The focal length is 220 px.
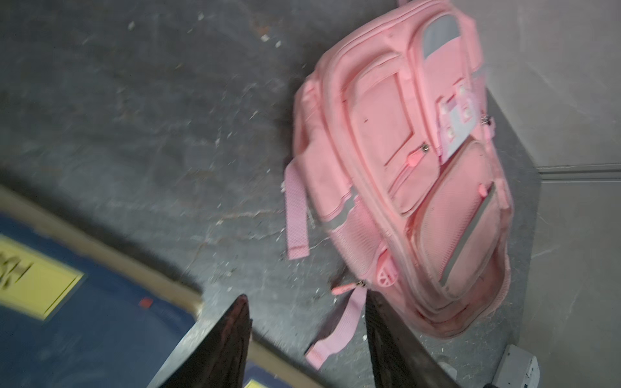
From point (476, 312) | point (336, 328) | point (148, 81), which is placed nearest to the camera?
point (148, 81)

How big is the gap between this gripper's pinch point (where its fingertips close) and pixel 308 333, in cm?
17.9

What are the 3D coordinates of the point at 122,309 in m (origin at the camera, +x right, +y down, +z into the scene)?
(-0.131, 0.080, 0.151)

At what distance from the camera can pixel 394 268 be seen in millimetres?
270

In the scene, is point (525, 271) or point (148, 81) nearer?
point (148, 81)

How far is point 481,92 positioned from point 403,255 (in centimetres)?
33.8

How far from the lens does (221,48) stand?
0.673 feet

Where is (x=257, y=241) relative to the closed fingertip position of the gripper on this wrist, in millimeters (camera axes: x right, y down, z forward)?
(-52, 0, 122)

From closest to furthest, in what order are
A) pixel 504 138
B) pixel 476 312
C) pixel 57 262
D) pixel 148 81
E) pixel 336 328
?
pixel 57 262 < pixel 148 81 < pixel 336 328 < pixel 476 312 < pixel 504 138

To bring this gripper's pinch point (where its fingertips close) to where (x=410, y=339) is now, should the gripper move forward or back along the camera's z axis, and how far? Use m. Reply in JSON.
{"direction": "back", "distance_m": 0.030}

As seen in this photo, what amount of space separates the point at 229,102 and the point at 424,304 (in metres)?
0.326

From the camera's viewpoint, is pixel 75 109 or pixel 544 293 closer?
pixel 75 109

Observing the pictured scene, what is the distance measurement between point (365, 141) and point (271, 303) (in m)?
0.181

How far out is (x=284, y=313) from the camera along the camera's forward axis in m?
0.228

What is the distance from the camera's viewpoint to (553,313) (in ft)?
1.832

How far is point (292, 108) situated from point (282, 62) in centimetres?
4.7

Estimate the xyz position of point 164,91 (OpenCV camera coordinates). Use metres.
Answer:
(-0.121, -0.075, 0.182)

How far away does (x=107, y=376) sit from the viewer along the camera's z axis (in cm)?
15.1

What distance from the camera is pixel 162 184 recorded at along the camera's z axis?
0.589 ft

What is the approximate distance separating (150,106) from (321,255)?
0.213 m

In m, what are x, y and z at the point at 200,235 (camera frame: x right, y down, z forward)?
(-0.097, 0.040, 0.192)

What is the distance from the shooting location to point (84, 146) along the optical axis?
157 mm

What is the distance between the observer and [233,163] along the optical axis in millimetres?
208

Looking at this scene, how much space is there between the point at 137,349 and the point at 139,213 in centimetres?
9.2

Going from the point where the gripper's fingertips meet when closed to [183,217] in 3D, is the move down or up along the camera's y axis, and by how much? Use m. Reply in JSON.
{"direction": "up", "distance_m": 0.026}

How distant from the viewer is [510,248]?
0.531 m

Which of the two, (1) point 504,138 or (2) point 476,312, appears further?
(1) point 504,138
